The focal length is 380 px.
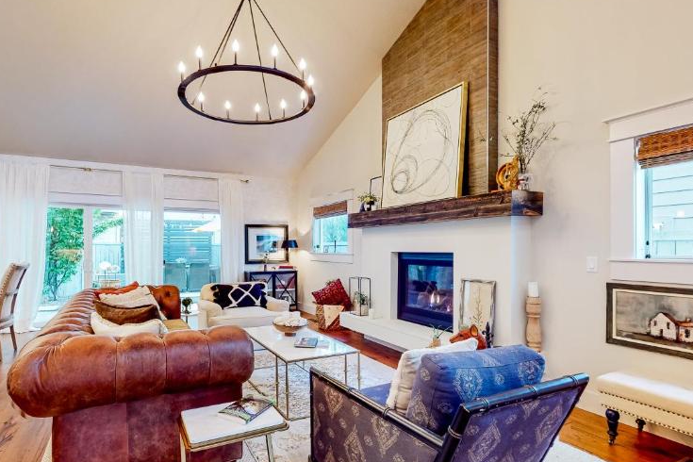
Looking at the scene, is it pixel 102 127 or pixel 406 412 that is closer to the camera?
pixel 406 412

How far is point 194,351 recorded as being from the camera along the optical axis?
5.30ft

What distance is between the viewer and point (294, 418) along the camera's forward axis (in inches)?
104

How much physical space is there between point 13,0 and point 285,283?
17.2ft

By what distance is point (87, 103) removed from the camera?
14.4ft

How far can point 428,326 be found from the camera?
433 cm

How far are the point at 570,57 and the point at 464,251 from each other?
1.75 meters

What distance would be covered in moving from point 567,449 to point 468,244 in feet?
5.96

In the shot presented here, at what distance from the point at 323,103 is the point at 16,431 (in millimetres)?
4921

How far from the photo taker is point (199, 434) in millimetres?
1304

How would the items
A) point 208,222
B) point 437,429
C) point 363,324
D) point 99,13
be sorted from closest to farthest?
point 437,429 < point 99,13 < point 363,324 < point 208,222

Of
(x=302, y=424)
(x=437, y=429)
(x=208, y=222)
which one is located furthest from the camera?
(x=208, y=222)

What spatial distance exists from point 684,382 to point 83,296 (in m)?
4.31

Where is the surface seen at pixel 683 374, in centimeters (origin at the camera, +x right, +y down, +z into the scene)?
(213, 94, 276)

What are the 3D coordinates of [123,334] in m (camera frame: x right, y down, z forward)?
(-1.28, 0.59, 1.98)

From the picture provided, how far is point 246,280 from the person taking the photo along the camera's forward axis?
6.69 meters

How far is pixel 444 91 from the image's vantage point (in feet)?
13.7

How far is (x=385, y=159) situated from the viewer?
191 inches

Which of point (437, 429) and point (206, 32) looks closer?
point (437, 429)

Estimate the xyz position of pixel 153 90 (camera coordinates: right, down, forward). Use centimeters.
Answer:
(-242, -175, 448)

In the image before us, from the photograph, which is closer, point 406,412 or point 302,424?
point 406,412

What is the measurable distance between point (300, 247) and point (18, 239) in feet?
14.7

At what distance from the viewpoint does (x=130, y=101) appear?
456cm
